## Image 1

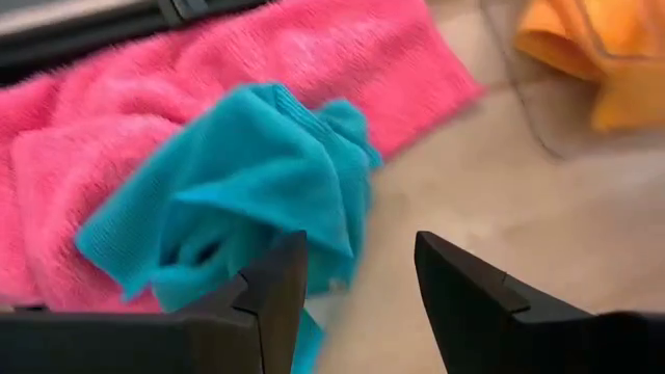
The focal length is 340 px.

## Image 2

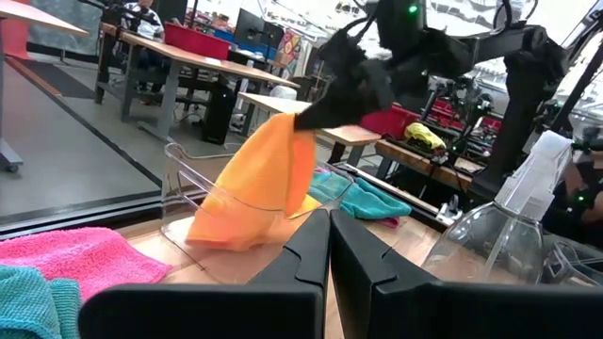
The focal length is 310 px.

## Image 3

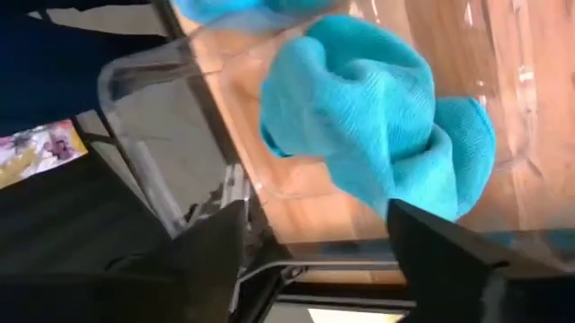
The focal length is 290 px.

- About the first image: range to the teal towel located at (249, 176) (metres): 0.144
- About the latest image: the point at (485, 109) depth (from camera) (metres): 0.200
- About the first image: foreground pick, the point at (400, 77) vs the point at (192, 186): point at (192, 186)
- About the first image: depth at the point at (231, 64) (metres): 0.201
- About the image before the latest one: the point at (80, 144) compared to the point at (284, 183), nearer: point at (284, 183)
